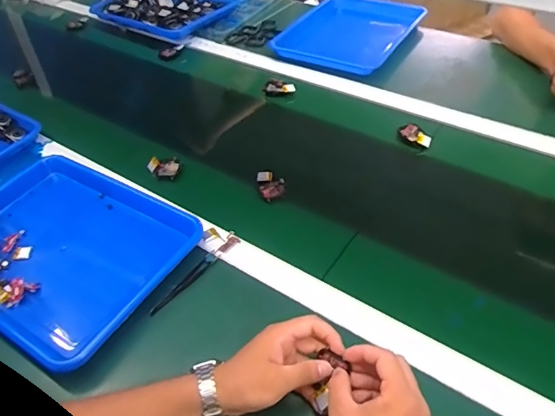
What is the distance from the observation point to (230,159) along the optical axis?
1.381 m

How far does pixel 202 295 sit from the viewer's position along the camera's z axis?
0.576 metres

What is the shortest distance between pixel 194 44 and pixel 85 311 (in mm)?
688

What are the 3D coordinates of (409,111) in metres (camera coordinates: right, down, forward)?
(0.234, -0.171, 0.840)

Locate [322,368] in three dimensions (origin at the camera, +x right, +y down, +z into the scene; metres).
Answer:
(0.043, 0.154, 0.451)

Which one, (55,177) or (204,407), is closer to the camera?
(204,407)

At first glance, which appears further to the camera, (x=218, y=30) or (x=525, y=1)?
(x=218, y=30)

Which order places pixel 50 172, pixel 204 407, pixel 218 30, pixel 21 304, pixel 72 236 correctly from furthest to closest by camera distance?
pixel 218 30 → pixel 50 172 → pixel 72 236 → pixel 21 304 → pixel 204 407

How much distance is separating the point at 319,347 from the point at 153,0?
0.979 m

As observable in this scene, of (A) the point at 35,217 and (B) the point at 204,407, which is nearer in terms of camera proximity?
(B) the point at 204,407

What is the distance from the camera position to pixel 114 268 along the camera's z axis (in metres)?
0.601

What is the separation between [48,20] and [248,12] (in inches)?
23.53

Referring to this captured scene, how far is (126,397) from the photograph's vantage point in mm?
435

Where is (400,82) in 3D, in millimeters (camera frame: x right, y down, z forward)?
(240, -246, 925)

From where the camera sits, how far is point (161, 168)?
2.406 feet

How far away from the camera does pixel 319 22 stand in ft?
3.518

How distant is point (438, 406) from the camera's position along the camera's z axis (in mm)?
467

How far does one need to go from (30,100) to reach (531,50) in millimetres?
1118

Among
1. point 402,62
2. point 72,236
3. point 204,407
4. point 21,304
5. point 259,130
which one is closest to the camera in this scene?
point 204,407

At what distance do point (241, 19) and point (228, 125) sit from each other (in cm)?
31.0

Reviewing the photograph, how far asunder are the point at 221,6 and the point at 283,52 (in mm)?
251

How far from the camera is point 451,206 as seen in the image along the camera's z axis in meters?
1.222

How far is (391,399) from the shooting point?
38.0cm
